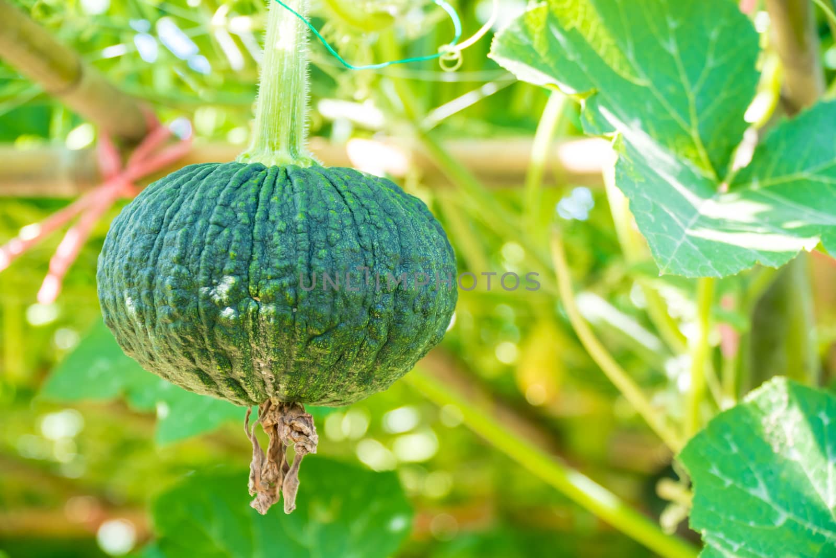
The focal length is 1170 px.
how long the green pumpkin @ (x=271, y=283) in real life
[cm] That's around 14.0 cm.
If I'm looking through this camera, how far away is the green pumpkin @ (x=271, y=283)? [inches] Around 17.5 in.
